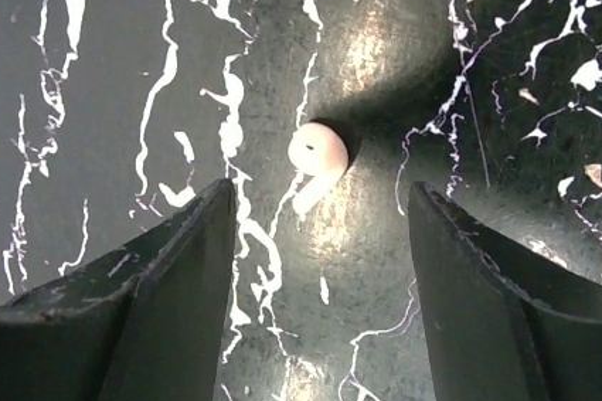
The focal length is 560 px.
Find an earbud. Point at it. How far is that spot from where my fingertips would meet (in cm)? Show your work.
Where the fingertips would meet: at (317, 191), depth ≈ 14.9 cm
Earbud: at (316, 152), depth ≈ 16.4 cm
Ahead = object depth - fingertip depth = 16.4 - 14.9 = 1.5 cm
Right of the fingertips ≈ 0.0 cm
Down from the fingertips ≈ -1.0 cm
Straight-line distance = √(ahead² + right² + down²) = √(1.5² + 0.0² + (-1.0)²) = 1.8 cm
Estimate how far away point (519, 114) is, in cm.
15.0
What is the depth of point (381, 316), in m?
0.183
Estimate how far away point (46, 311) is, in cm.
6.6
